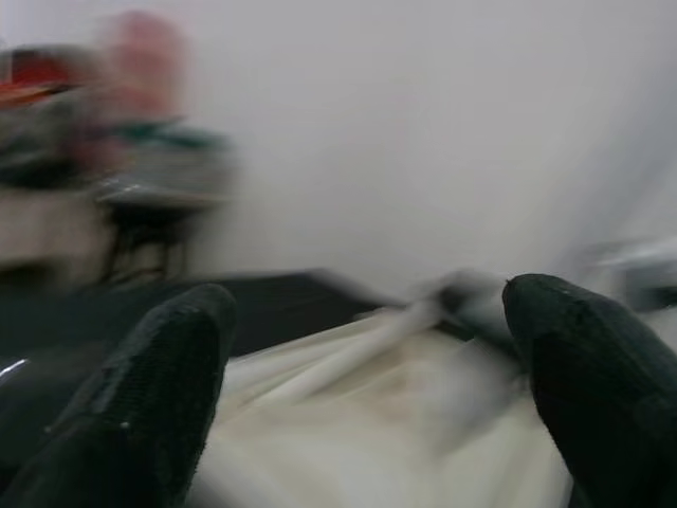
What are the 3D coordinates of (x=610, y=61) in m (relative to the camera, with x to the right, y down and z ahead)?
(0.501, -0.367, 0.813)

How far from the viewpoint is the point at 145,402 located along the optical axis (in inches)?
2.42

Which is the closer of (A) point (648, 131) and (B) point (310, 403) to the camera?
(B) point (310, 403)

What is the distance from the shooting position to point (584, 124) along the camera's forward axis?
834 millimetres

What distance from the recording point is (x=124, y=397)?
61 millimetres

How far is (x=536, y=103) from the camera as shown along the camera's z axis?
2.828 ft

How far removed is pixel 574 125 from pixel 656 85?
0.471ft

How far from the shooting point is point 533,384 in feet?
0.28

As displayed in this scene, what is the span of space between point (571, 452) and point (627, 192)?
2.955 ft

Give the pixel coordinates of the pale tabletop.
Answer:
[370, 424]

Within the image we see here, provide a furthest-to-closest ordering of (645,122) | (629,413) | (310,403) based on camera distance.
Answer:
1. (645,122)
2. (310,403)
3. (629,413)

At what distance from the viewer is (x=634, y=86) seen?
80.3cm

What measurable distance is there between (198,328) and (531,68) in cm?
96.3

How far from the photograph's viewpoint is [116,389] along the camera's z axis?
0.06 m

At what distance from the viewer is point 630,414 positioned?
0.205 ft

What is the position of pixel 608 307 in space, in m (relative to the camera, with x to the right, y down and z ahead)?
(0.045, 0.009, 0.074)

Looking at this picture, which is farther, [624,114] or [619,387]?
[624,114]

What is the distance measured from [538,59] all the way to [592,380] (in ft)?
3.13
